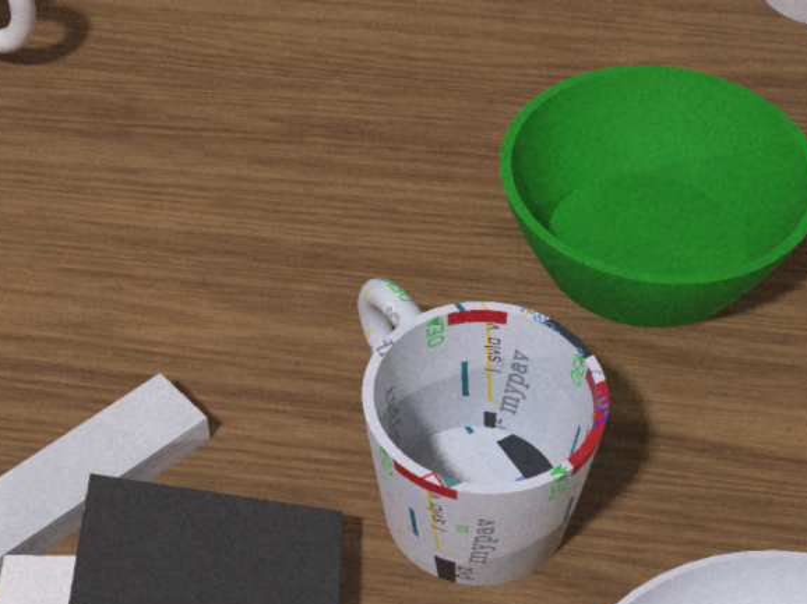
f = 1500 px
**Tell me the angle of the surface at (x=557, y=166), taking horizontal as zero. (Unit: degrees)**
Approximately 65°

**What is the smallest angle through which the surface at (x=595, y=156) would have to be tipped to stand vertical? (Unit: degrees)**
Approximately 26°

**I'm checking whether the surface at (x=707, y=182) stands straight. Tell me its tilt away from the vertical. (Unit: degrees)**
Approximately 27°

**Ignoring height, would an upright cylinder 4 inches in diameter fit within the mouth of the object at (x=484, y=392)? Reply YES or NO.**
NO

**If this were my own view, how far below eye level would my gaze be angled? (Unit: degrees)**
Approximately 48°

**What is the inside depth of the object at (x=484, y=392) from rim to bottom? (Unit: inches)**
Approximately 2 inches

